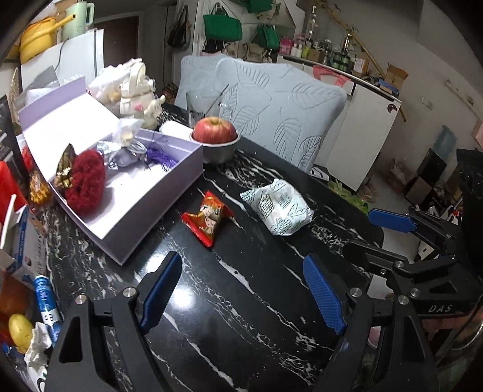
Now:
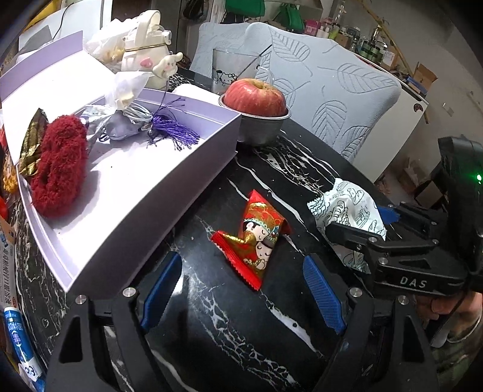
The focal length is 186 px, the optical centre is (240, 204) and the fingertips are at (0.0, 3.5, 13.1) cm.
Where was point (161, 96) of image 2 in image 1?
[151, 134]
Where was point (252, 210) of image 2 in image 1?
[205, 201]
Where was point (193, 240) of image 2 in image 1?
[174, 223]
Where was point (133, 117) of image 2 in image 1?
[134, 150]
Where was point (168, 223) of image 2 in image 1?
[158, 214]
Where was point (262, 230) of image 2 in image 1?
[208, 210]
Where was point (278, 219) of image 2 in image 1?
[219, 205]
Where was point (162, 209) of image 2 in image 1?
[154, 203]
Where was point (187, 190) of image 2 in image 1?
[169, 194]
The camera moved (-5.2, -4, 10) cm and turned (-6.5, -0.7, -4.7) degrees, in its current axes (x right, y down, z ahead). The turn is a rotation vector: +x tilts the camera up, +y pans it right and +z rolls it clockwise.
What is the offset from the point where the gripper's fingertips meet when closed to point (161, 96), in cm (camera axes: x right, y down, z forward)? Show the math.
In image 1: (151, 134)
Lens distortion: too large to triangulate
Depth ≈ 21.3 cm
Right of the camera ≈ -11.2 cm
Down from the camera ≈ -15.3 cm
From the fingertips = (right, down, depth) − fingertips = (-11.2, -15.3, 21.3) − (0.0, 3.5, 13.1) = (-11.2, -18.8, 8.2) cm
Between the fingers? no
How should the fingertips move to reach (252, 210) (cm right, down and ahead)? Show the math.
In image 1: (205, 201)
Lens distortion: small
Without the rotation = (205, 201) rotated by (6.5, 0.7, 4.7) degrees = (208, 177)
Disparity in x = 208 − 252 = -44 px
Pixels from centre = 208 − 240 = -32 px
Depth = (focal length × move right − pixels from centre × move ahead) / disparity = (186 × (-5.2) − (-32) × 10) / (-44) = (-967.2 − (-320)) / (-44) = -647.2 / (-44) = 14.7 cm
Right of the camera = (x − centre x) × depth / focal length = (252 − 240) × 14.7 / 186 = 0.9 cm
Down from the camera = (y − centre y) × depth / focal length = (210 − 204) × 14.7 / 186 = 0.5 cm
From the fingertips = (right, down, depth) − fingertips = (0.9, 0.5, 14.7) − (0.0, 3.5, 13.1) = (0.9, -3.0, 1.6) cm
Between the fingers? no
